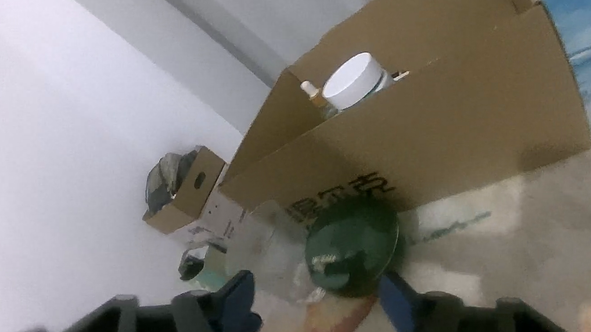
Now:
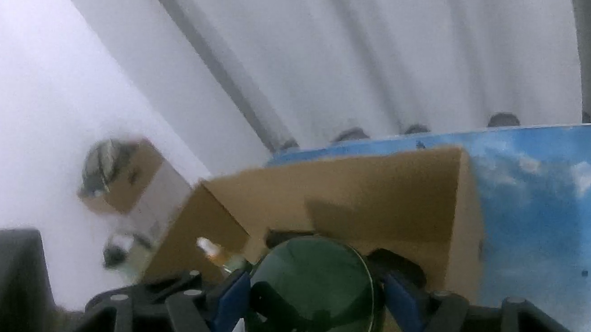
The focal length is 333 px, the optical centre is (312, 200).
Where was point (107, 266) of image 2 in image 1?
[184, 277]
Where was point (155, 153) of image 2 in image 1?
[215, 156]
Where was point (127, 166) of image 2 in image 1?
[189, 172]
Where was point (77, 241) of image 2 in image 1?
[150, 263]
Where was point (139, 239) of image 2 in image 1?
[214, 245]
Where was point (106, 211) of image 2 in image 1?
[177, 225]
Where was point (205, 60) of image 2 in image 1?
[242, 63]
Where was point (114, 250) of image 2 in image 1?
[190, 261]
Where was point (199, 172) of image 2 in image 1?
hidden
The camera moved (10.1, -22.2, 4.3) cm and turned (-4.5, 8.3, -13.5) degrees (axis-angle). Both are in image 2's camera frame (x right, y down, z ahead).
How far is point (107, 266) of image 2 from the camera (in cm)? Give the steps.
Match in image 1: (184, 277)
Lens distortion: too large to triangulate
Depth ≈ 130.4 cm
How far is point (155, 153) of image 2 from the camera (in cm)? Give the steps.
Match in image 1: (215, 156)
Lens distortion: too large to triangulate
Depth ≈ 129.3 cm
